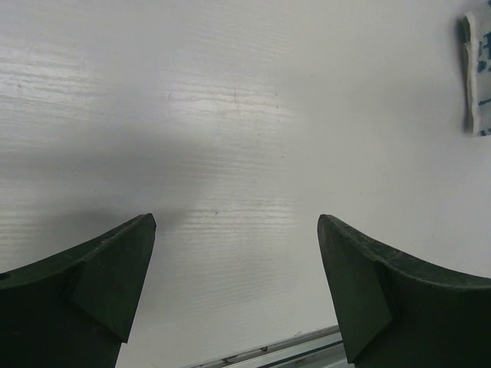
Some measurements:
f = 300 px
Q1. How much approach distance remains between the fingertips and the white blue-print towel seen at [476, 22]? Use a full sentence.
A1. In the gripper's forward direction, the gap from the tips to the white blue-print towel seen at [476, 22] measures 21.3 cm.

Q2. lateral delta fingertips to the white blue-print towel seen at [476, 22]
Use a full sentence.
A2. The TCP must translate sideways to align with the white blue-print towel seen at [476, 22], by 22.1 cm right.

